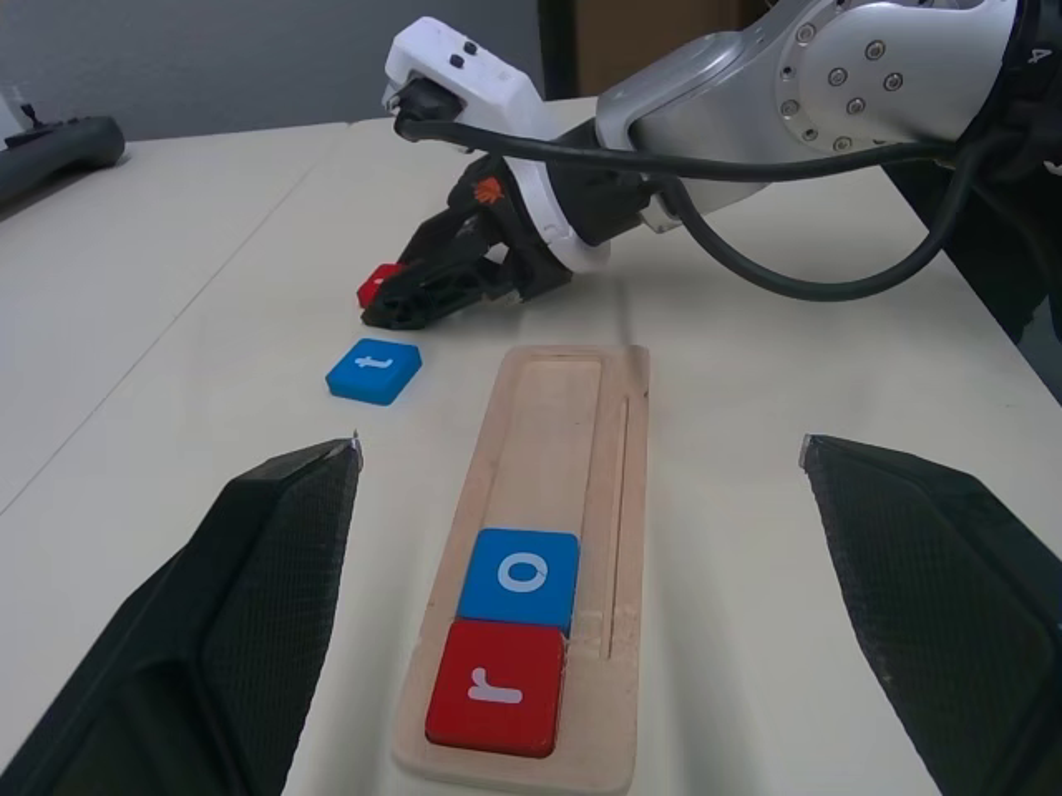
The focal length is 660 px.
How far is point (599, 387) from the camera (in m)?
0.283
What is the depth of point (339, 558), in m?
0.095
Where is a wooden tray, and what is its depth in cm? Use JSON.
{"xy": [558, 460], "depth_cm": 25.1}
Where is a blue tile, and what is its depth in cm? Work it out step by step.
Location: (521, 572)
Edge pixels: (469, 568), (574, 585)
Size in pixels = sqrt((574 - 469)^2 + (585 - 568)^2) = 106 px
Actual size: about 3.3 cm
Distance = focal length * actual size / size in pixels = 660 * 3.3 / 106 = 20.5 cm
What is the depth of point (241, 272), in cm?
41.6
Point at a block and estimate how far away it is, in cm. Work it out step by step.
Location: (495, 697)
Edge pixels: (488, 750), (503, 623)
Size in pixels = sqrt((503 - 488)^2 + (750 - 623)^2) = 128 px
Actual size: about 3.4 cm
Distance = focal length * actual size / size in pixels = 660 * 3.4 / 128 = 17.5 cm
